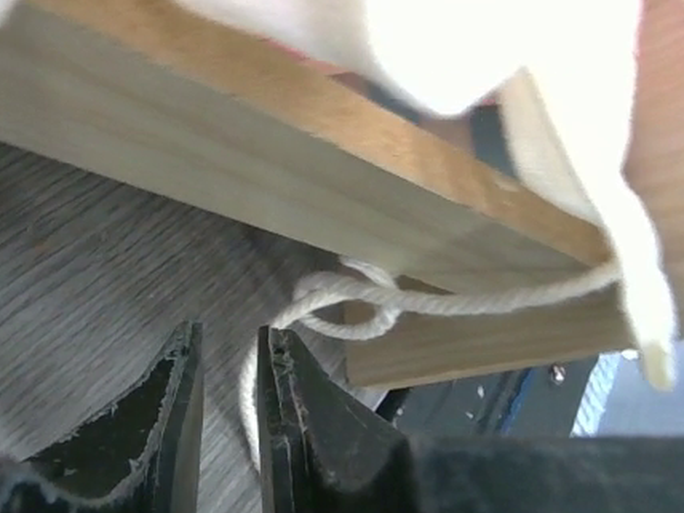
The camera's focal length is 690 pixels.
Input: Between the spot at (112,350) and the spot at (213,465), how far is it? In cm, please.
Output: Estimated: 5.3 cm.
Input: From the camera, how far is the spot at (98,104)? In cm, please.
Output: About 11.1 cm.
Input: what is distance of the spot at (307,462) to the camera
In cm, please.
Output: Around 7.6 cm.
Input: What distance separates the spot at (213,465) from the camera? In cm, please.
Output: Depth: 23.1 cm.
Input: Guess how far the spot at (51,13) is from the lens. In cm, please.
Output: Maybe 8.5 cm.
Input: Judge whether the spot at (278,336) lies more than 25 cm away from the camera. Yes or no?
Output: No
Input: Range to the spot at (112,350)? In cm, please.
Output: It's 21.3 cm away.
